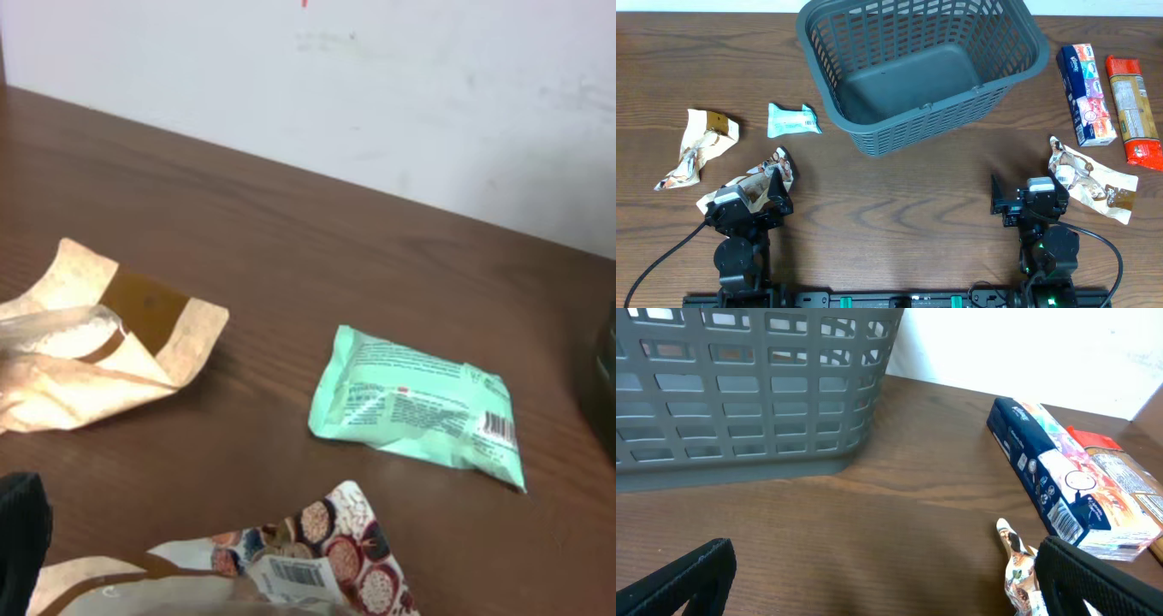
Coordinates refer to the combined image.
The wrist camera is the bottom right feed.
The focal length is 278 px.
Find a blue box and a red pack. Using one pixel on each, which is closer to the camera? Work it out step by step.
Blue box: at (1056, 475), depth: about 30.4 cm
Red pack: at (1121, 470), depth: about 37.3 cm
Depths: 30.4 < 37.3
Closer to the camera: blue box
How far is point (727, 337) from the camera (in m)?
0.177
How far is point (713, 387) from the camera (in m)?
0.200
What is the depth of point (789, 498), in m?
0.279
